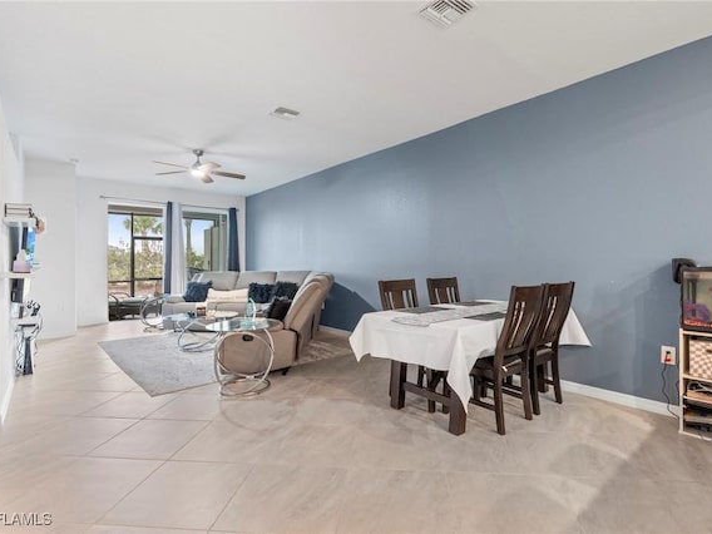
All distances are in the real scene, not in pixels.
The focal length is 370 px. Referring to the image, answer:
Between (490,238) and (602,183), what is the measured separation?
1.08 meters

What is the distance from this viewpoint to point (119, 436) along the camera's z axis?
2475 millimetres

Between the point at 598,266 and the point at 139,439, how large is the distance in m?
3.60

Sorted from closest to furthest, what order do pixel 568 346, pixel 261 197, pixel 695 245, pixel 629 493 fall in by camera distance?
pixel 629 493, pixel 695 245, pixel 568 346, pixel 261 197

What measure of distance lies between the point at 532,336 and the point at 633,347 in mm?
913

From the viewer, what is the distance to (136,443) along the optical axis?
7.82 ft

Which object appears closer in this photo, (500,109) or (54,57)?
(54,57)

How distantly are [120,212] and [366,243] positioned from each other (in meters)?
5.51

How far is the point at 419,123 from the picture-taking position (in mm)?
4103

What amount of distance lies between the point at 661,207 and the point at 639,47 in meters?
1.16

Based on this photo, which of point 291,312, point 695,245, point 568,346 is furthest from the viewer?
point 291,312

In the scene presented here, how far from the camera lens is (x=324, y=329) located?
6087 millimetres

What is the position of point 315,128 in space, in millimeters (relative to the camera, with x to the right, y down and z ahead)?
(-458, -1568, 4244)

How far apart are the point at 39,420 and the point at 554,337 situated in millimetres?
3842

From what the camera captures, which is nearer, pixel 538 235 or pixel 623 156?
pixel 623 156

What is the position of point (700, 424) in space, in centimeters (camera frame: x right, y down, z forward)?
(220, 100, 233)

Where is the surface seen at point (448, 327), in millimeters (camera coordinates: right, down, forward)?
(578, 380, 2325)

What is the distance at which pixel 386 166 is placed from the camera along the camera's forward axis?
5006 mm

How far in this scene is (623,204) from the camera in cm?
289

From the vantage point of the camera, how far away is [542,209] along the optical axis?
133 inches

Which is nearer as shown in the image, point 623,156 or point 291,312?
point 623,156

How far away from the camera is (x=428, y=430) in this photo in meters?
2.49

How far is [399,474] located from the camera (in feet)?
6.48
